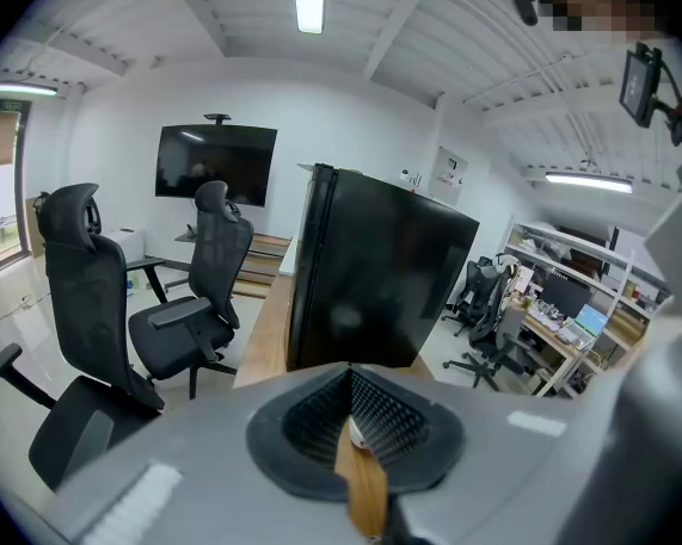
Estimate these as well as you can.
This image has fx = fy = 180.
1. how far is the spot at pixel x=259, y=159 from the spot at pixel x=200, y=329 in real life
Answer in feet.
4.7 feet
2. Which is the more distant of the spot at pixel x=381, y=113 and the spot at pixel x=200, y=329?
the spot at pixel x=381, y=113
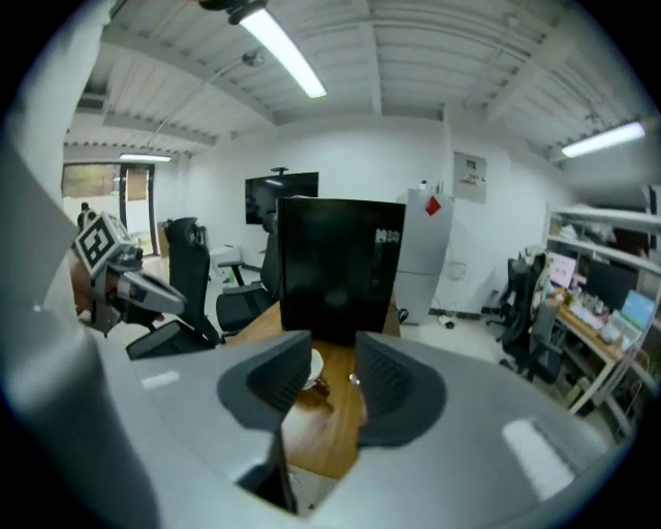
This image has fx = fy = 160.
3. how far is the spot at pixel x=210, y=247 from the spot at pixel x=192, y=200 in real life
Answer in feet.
4.6 feet
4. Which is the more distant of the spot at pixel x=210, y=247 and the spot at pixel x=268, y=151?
the spot at pixel x=210, y=247
